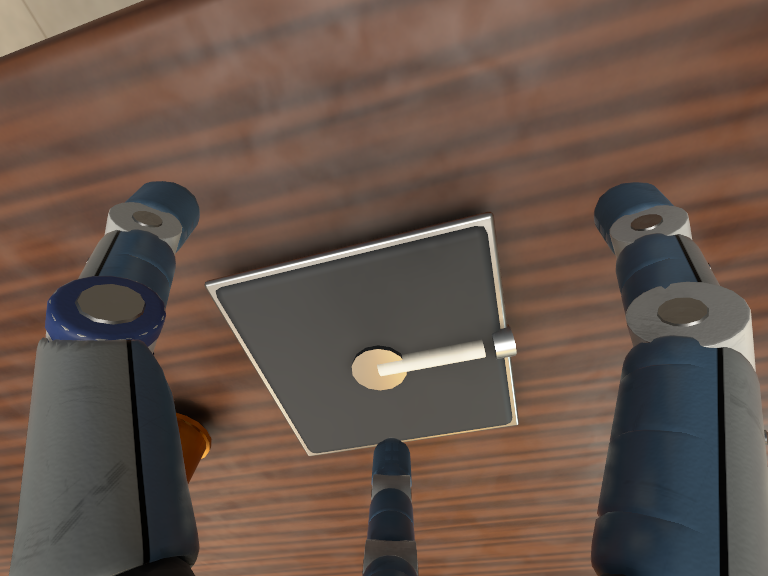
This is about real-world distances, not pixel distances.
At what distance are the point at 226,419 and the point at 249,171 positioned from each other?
232 mm

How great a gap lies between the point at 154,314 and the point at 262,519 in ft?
1.470

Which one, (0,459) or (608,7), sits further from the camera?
(0,459)

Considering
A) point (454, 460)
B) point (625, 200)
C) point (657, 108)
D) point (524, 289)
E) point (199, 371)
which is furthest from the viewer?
point (454, 460)

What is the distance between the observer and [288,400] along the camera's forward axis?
28.0 centimetres

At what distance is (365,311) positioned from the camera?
23.4 cm

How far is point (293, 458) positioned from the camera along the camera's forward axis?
35.5 centimetres

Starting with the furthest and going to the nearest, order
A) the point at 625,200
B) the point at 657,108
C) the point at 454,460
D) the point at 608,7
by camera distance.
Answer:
1. the point at 454,460
2. the point at 657,108
3. the point at 608,7
4. the point at 625,200

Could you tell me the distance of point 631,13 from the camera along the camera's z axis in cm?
17.0

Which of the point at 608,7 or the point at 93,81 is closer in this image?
the point at 608,7

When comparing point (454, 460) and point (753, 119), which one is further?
point (454, 460)

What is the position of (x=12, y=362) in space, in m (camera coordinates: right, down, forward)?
(-0.312, 0.062, 0.298)

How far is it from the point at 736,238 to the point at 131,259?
1.041 feet

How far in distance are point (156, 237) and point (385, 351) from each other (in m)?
0.177

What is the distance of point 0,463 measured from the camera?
1.224 ft

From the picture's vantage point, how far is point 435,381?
265mm

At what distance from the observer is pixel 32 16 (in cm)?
82.2

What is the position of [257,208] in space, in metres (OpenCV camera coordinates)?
(-0.080, -0.050, 0.224)

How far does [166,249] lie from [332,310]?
0.488ft

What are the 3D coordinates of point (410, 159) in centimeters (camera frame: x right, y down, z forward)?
(1.5, -7.5, 20.7)

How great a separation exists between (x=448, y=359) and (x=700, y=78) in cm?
20.6

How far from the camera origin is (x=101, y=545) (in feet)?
0.137

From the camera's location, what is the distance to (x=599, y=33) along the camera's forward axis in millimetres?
174
